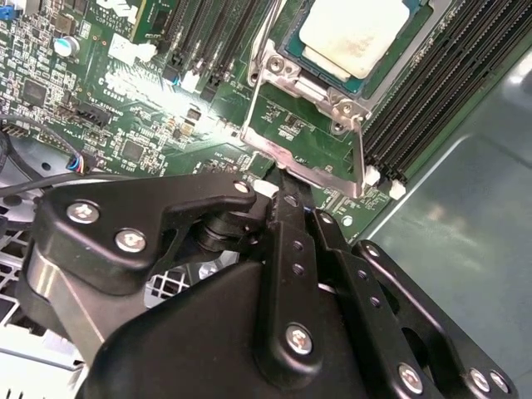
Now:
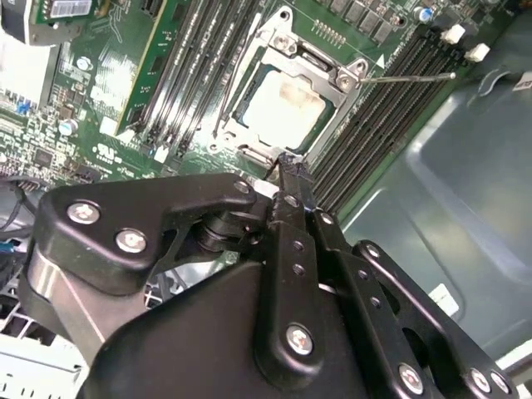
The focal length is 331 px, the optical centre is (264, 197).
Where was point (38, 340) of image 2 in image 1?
[29, 329]
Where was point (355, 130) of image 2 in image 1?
[439, 56]
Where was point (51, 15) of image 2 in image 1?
out of view
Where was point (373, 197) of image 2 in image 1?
[454, 146]
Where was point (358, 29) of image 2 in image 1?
out of view
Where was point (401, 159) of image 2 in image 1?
[494, 95]
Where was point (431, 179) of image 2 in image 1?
out of view
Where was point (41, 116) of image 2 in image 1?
[30, 32]
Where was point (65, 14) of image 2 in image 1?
out of view
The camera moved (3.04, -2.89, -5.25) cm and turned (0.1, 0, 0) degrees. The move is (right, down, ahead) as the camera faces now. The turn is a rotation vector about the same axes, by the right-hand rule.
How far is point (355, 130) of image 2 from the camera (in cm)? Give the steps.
In image 1: (439, 56)
Lens distortion: small
With the camera's turn undone = (439, 56) rotated by (-0.1, 0, 0) degrees = (439, 57)
Disparity in x = 439 − 355 = 84 px
Pixels from centre = 439 − 264 = 175 px
Depth = (focal length × move right − pixels from centre × move ahead) ÷ disparity = (331 × 3.04 − 175 × (-5.25)) ÷ 84 = (1006.24 − (-918.75)) ÷ 84 = 1924.99 ÷ 84 = 22.9 cm
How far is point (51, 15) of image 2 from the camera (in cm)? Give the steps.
In image 1: out of view, so can't triangulate
Depth by eye ≈ 13.4 cm
